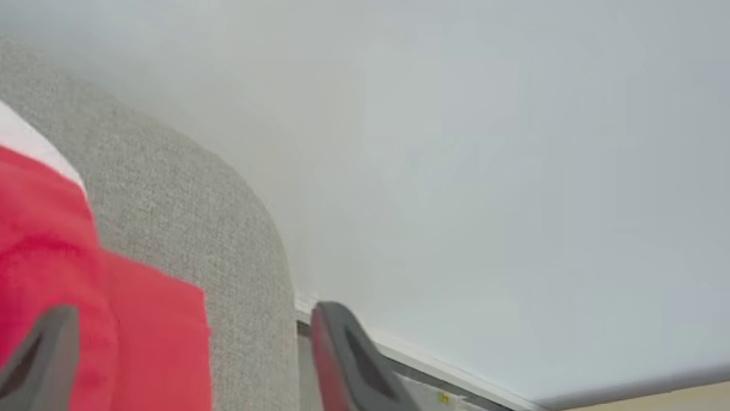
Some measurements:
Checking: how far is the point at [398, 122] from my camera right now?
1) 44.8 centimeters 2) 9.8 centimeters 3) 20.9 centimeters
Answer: 1
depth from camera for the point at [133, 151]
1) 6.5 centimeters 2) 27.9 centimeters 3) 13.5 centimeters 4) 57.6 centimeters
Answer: 2
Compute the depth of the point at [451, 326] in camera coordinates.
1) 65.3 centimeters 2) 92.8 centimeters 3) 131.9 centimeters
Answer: 1
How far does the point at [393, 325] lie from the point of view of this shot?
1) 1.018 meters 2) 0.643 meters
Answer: 2
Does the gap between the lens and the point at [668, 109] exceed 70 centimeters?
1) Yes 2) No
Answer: 2
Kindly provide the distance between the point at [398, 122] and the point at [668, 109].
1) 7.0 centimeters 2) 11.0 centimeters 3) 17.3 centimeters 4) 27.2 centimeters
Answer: 3
